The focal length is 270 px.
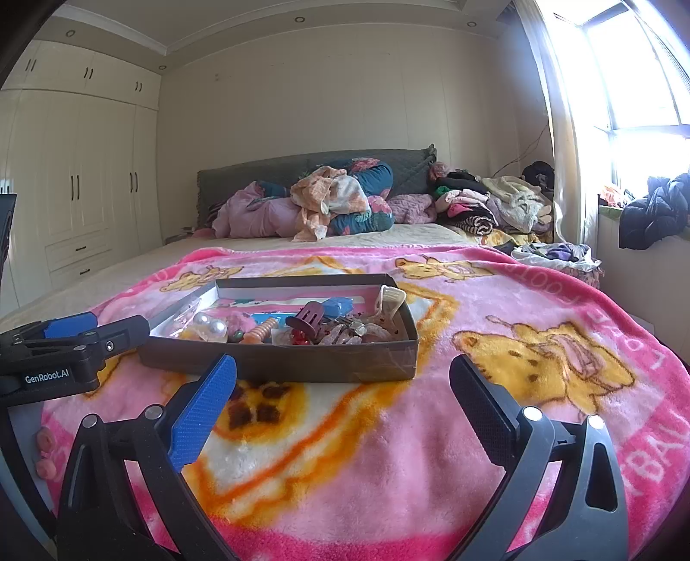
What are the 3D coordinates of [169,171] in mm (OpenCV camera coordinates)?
(-1927, -1237, 2289)

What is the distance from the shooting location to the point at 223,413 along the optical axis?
0.183 meters

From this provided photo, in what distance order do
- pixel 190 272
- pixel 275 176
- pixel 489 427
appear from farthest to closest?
1. pixel 275 176
2. pixel 190 272
3. pixel 489 427

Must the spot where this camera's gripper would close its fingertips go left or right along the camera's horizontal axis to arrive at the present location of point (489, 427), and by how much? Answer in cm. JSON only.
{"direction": "right", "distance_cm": 4.8}

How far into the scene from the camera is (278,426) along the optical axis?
0.575 ft

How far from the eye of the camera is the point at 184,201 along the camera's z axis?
2.384 metres

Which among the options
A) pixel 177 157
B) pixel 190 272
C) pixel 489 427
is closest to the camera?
pixel 489 427

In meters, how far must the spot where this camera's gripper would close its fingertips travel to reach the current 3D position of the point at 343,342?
0.120

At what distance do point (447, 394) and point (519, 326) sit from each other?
6.99 inches

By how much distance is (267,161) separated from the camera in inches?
83.76

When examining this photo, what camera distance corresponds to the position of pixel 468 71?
1.765 meters

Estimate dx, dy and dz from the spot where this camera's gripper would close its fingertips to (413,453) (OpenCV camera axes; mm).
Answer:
(46, 77, 17)

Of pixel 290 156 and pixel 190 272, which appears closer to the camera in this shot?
pixel 190 272

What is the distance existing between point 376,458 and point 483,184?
207.0 centimetres

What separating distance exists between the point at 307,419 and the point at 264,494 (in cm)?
7.2

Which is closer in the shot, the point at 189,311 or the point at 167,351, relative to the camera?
the point at 167,351

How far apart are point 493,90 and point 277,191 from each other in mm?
2343

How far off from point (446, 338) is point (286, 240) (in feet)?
3.574

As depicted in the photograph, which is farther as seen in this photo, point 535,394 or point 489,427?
point 535,394

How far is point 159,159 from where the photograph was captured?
88.63 inches

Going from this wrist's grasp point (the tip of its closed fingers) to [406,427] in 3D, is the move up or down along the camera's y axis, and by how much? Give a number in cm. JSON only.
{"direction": "down", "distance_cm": 6.8}

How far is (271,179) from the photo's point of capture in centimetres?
206.9

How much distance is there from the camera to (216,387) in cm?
9.0

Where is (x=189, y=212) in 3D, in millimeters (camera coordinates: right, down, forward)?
(-1629, -755, 2416)

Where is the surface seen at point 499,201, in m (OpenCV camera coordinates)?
(1.041, -0.543, 1.480)

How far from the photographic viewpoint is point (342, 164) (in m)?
1.532

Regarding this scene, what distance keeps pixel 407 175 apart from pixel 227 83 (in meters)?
2.096
